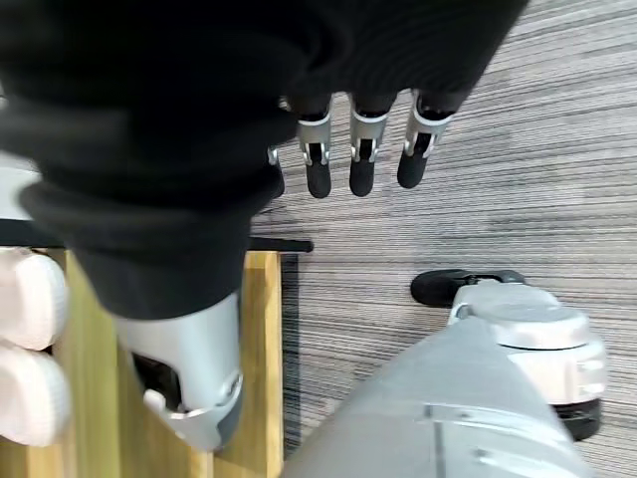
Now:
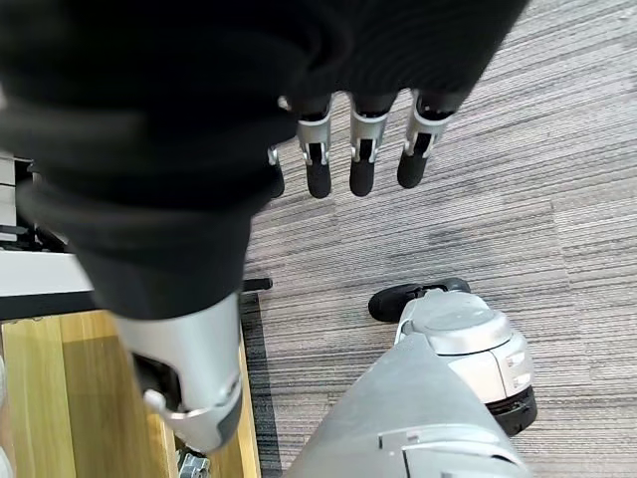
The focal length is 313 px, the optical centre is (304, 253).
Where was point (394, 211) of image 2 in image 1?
[455, 189]
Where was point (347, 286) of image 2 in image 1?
[390, 261]
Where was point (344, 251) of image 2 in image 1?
[393, 225]
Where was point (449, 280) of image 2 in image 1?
[504, 272]
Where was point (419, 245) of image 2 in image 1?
[477, 230]
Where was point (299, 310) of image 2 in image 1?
[336, 277]
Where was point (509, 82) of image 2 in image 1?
[617, 58]
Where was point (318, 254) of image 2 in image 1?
[365, 224]
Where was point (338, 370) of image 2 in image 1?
[368, 343]
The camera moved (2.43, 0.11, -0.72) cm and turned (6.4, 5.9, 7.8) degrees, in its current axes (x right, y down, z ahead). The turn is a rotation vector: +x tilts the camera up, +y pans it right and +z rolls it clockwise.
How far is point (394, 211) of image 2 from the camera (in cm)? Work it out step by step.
Same point in image 1: (455, 189)
Lens distortion: small
Corrected for the turn = (455, 189) rotated by (-6.4, -5.9, -7.8) degrees = (408, 210)
Shift in x = 408 - 394 = 14 px
Pixels from centre = 408 - 304 = 104 px
Depth = (focal length · move right - pixels from centre · move ahead) / shift = (313 · 2.43 - 104 · (-0.72)) / 14 = (760.59 - (-74.88)) / 14 = 835.47 / 14 = 59.7 cm
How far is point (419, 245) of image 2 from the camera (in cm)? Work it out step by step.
Same point in image 1: (477, 230)
Lens distortion: small
Corrected for the turn = (477, 230) rotated by (-6.4, -5.9, -7.8) degrees = (434, 245)
Shift in x = 434 - 419 = 15 px
Pixels from centre = 434 - 304 = 130 px
Depth = (focal length · move right - pixels from centre · move ahead) / shift = (313 · 2.43 - 130 · (-0.72)) / 15 = (760.59 - (-93.6)) / 15 = 854.19 / 15 = 56.9 cm
